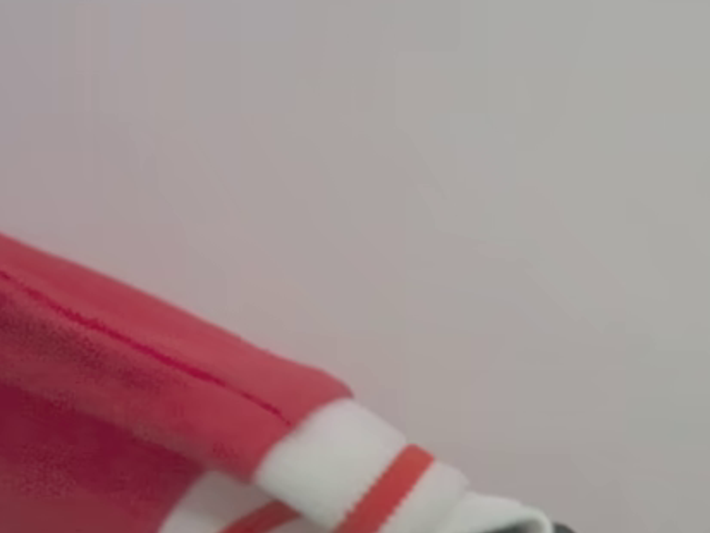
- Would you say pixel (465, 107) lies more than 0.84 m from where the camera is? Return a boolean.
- False
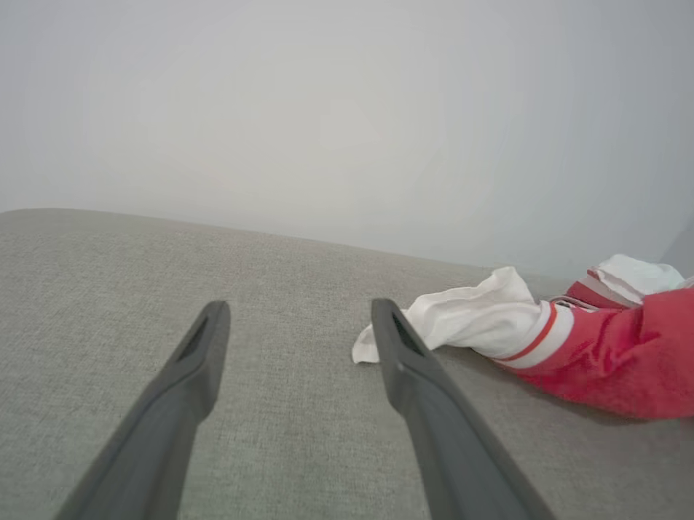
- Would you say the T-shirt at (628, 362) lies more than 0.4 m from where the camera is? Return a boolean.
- False
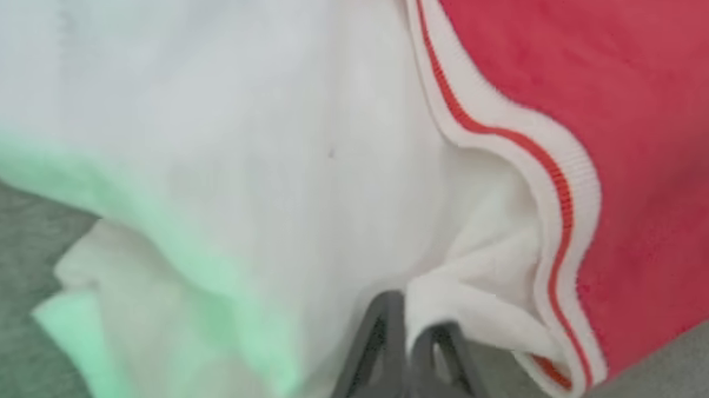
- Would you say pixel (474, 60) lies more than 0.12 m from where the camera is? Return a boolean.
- True
